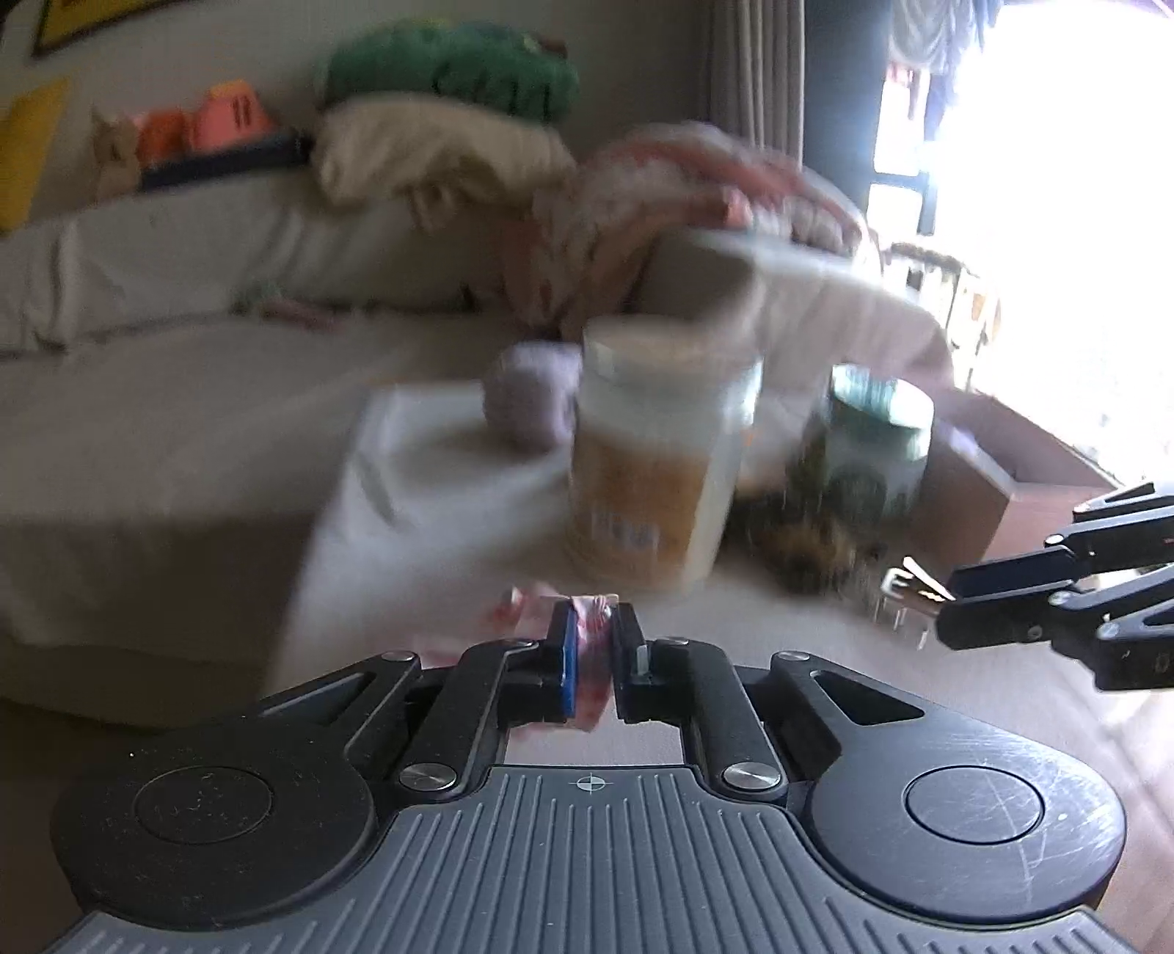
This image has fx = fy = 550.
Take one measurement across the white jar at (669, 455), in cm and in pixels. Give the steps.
Actual size ≈ 7.2 cm
Opposite edges: (575, 446), (740, 462)
Apparent size = √((740 - 575)² + (462 - 446)²) = 166 px
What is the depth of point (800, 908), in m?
0.039
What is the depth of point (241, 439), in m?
0.447
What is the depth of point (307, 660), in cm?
17.2
